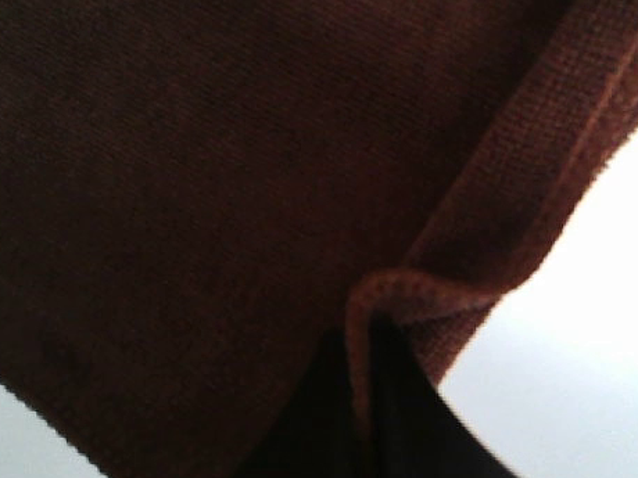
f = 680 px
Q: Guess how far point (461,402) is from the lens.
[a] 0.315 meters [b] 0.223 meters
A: [b] 0.223 meters
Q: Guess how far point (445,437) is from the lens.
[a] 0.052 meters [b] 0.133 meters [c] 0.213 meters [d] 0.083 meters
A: [d] 0.083 meters
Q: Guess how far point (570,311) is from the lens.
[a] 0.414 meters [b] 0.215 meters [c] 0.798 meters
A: [b] 0.215 meters
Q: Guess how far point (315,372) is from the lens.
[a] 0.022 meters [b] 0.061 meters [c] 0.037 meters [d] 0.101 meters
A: [d] 0.101 meters
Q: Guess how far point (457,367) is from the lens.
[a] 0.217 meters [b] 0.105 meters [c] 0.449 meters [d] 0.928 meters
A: [a] 0.217 meters
